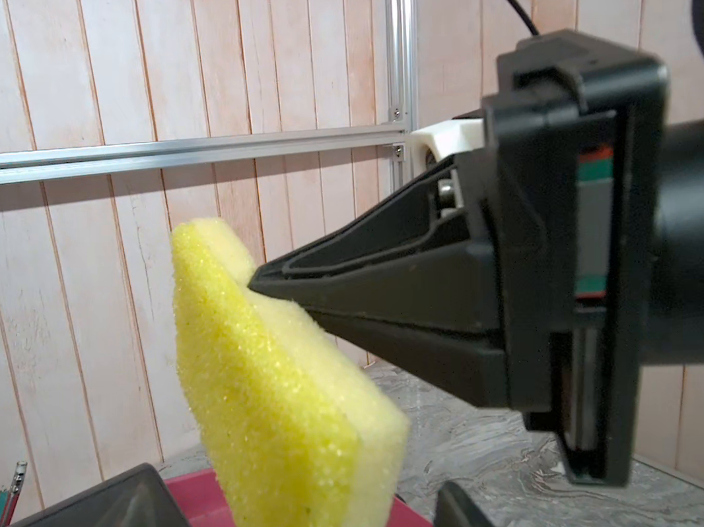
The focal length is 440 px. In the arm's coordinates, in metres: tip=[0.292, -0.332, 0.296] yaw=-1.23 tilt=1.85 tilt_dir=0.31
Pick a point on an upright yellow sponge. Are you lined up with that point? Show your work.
Upright yellow sponge: pixel (286, 429)
Spot straight below the gripper: (291, 502)
Error right in the image ≈ 0.000 m
Error up in the image ≈ 0.009 m
Image right, in the arm's axes = (cos(yaw), sin(yaw)) = (cos(-1.23), sin(-1.23)) = (0.334, -0.942)
Image up, in the arm's axes = (-sin(yaw), cos(yaw)) = (0.942, 0.334)
Move = error right · image right + error up · image up = 0.000 · (0.334, -0.942) + 0.009 · (0.942, 0.334) = (0.008, 0.003) m
Target = tip + move = (0.292, -0.332) + (0.008, 0.003) = (0.300, -0.329) m
Length of the move = √(0.008² + 0.003²) = 0.009 m
Lined up (within 0.02 m)? 0.009 < 0.02, so yes
